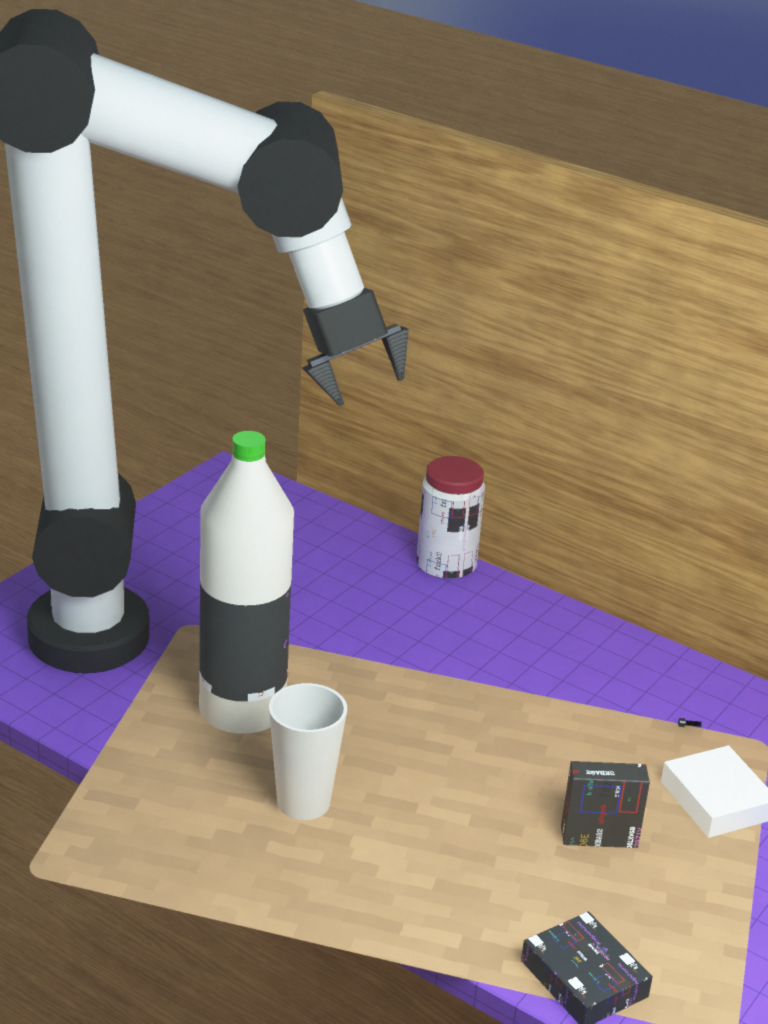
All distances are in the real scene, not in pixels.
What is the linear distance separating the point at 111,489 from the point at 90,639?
0.166m

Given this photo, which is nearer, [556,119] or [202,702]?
[202,702]

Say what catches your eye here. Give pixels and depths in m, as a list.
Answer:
- jar (450,517): 1.959 m
- cup (306,747): 1.593 m

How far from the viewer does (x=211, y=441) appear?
3886 millimetres

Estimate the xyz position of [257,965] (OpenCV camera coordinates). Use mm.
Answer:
(-185, 663, 2582)

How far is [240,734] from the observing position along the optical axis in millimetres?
1751

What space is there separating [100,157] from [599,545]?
3.513m

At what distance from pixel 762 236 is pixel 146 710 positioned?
811mm

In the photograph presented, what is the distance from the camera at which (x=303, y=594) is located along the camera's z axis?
1.966 meters

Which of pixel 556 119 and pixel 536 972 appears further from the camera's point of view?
pixel 556 119

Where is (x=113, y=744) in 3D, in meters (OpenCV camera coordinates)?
(-0.264, 0.227, 1.726)

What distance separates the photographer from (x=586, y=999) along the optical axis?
1447mm

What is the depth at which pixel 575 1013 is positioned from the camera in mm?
1457

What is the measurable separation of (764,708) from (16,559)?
1.957m

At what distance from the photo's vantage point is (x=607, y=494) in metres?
2.125

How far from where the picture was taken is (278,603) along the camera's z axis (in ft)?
5.540

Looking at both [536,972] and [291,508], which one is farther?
[291,508]

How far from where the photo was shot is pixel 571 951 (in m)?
1.492
